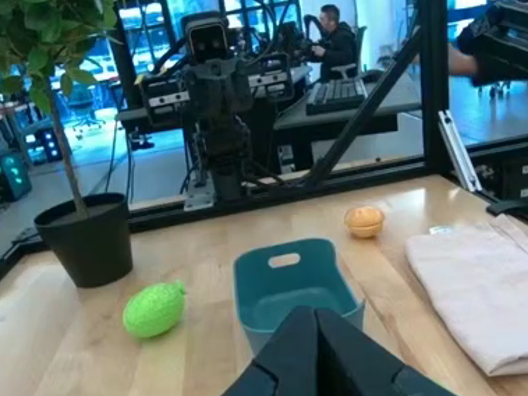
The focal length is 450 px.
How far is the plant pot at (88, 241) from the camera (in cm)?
55.4
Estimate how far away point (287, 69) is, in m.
0.571
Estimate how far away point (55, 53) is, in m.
0.488
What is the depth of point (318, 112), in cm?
116.0
